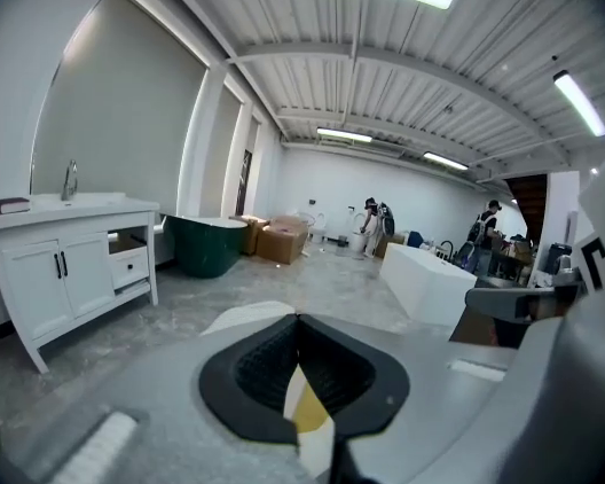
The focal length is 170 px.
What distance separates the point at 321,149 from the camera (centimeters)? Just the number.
406.2
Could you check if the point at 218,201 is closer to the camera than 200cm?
No.
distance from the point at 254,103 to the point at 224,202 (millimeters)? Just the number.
1816
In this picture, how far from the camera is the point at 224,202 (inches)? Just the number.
104.9
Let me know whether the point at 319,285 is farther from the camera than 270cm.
No.
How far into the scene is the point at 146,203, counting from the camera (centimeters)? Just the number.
84.8
